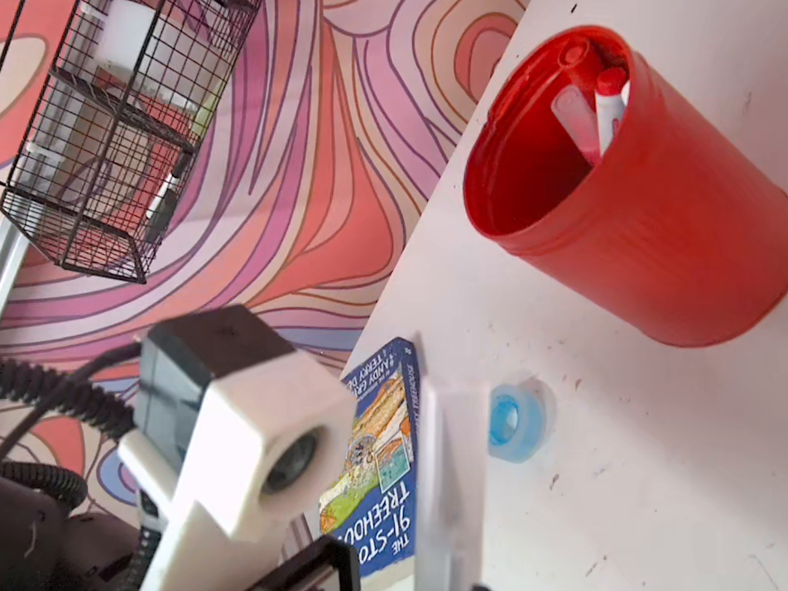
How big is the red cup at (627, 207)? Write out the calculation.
Physical size ~ 18.4 cm
Edges: (501, 88), (752, 326)
Size in the image = sqrt((752 - 501)**2 + (326 - 88)**2) = 346 px
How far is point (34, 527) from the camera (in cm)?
18.0
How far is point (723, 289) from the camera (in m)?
0.28
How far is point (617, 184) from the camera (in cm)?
23.4
